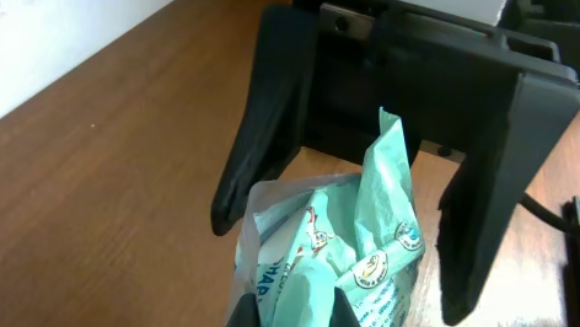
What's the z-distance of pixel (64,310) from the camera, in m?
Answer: roughly 0.367 meters
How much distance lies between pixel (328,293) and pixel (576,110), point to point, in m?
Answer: roughly 0.096 meters
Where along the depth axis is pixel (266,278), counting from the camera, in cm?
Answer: roughly 9.1 centimeters
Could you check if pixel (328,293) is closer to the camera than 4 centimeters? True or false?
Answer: false
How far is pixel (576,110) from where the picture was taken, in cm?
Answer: roughly 11.8 centimeters
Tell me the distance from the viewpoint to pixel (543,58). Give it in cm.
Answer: roughly 14.4 centimeters
